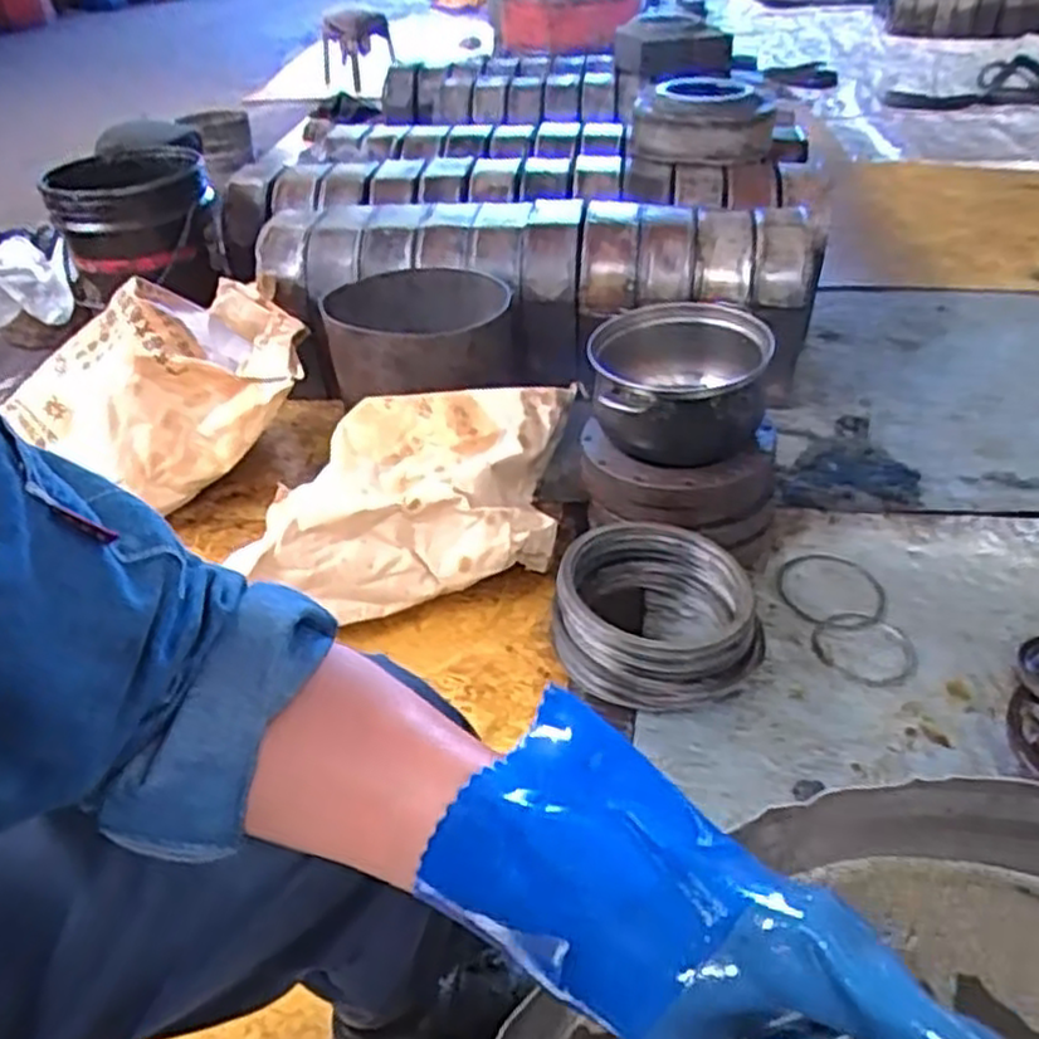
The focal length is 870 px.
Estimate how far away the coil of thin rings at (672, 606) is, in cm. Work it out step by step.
Endpoints: (552, 619), (761, 619)
Actual size: about 23.2 cm
Size in pixels = 761 - 552 = 209 px
Depth = focal length * actual size / size in pixels = 870 * 23.2 / 209 = 96.6 cm
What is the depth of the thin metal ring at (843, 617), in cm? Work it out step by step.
Endpoints: (777, 592), (885, 592)
Actual size: about 13.2 cm
Size in pixels = 885 - 777 = 108 px
Depth = focal length * actual size / size in pixels = 870 * 13.2 / 108 = 106.3 cm
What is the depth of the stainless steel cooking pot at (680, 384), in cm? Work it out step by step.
Endpoints: (586, 354), (774, 354)
Actual size: about 23.3 cm
Size in pixels = 774 - 586 = 188 px
Depth = focal length * actual size / size in pixels = 870 * 23.3 / 188 = 107.8 cm
